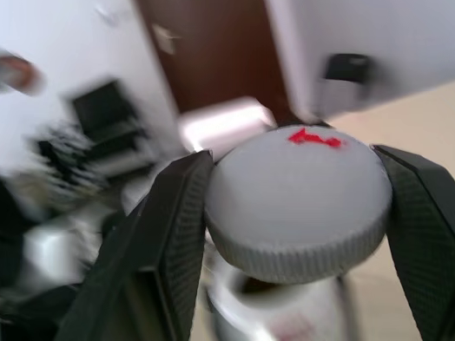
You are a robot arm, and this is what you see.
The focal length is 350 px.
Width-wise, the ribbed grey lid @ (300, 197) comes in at 4.4 cm.
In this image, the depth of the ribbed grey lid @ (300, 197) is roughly 8.6 cm.
